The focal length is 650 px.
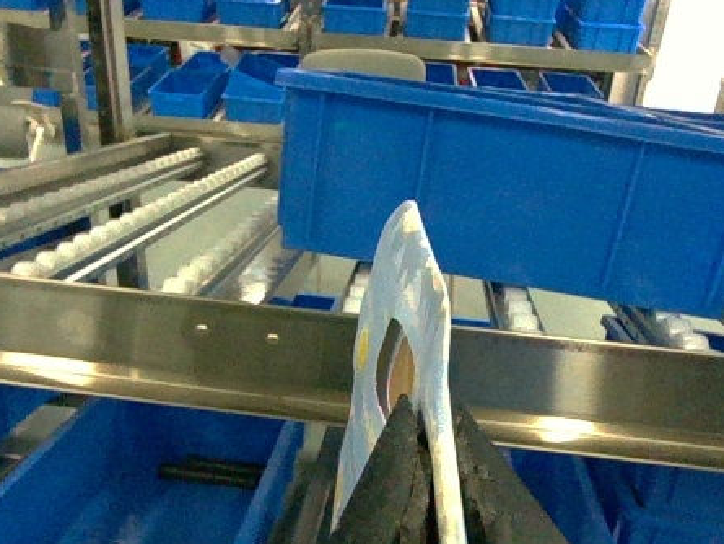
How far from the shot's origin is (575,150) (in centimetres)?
58.1

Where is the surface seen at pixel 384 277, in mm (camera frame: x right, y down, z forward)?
(5, 1, 147)

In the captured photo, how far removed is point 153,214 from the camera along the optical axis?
2.874ft

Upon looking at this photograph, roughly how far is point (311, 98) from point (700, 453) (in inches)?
17.54

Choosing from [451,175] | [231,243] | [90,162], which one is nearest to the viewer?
[451,175]

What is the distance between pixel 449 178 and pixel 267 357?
236 mm

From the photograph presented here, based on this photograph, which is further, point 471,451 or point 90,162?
point 90,162

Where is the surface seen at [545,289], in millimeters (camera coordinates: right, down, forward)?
(178, 17, 631)

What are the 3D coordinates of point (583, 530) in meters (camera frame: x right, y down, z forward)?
(0.311, 0.363, 0.914)

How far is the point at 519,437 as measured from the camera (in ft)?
1.707

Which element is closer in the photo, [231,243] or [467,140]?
[467,140]

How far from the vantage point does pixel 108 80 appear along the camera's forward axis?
115.1 cm

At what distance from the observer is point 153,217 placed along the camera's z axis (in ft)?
2.849

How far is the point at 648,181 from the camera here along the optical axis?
0.581 m

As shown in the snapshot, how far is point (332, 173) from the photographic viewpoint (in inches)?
24.57

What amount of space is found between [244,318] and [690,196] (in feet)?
1.334

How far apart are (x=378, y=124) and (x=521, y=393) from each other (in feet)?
0.889

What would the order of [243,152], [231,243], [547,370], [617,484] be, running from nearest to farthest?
1. [547,370]
2. [231,243]
3. [617,484]
4. [243,152]

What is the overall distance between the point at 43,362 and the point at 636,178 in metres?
0.548

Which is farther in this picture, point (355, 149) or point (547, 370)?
point (355, 149)

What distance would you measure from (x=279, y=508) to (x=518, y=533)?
105.4cm

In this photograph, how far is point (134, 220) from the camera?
830 mm

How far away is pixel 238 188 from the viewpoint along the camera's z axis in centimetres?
116.3
